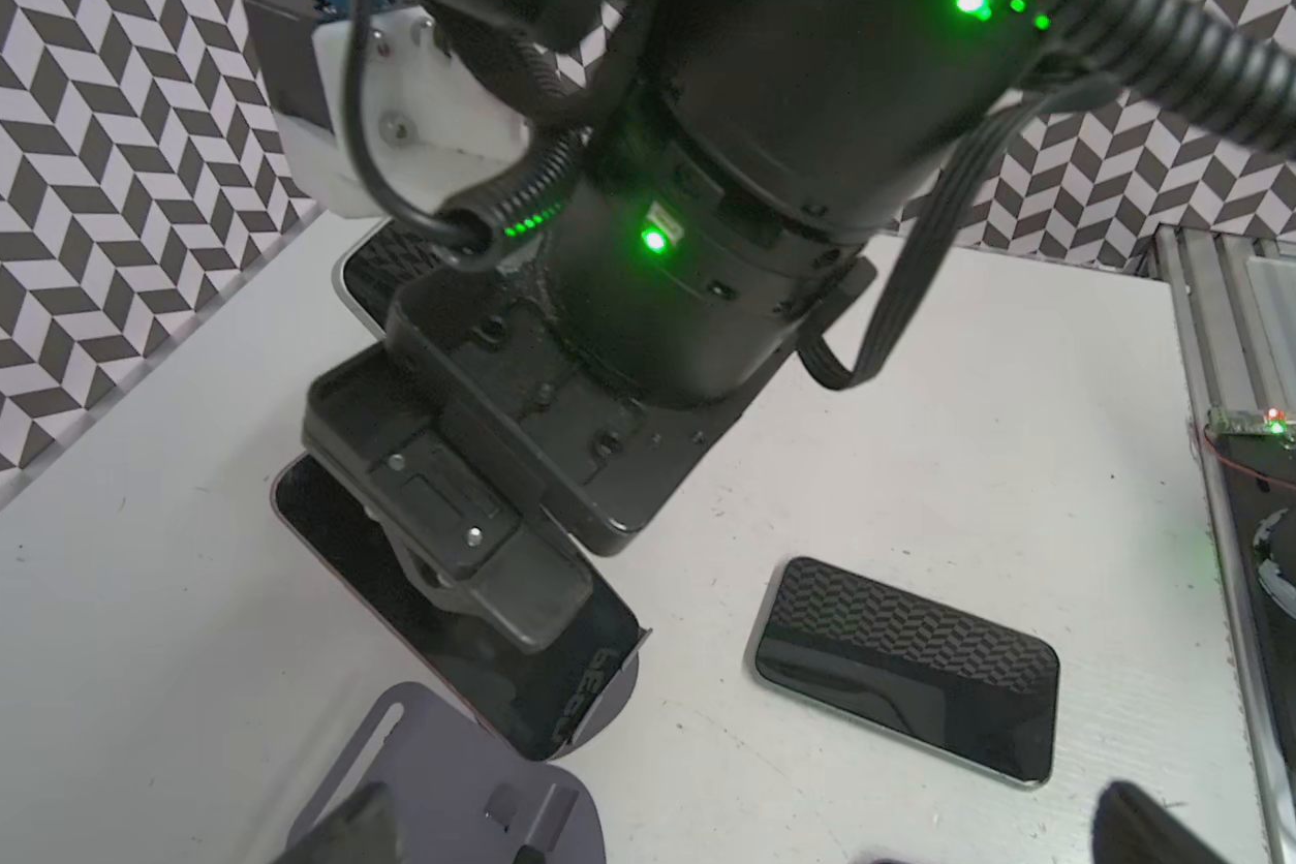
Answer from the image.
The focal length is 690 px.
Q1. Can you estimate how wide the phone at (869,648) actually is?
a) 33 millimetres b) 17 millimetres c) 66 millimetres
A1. c)

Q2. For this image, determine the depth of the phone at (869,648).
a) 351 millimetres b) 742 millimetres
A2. a)

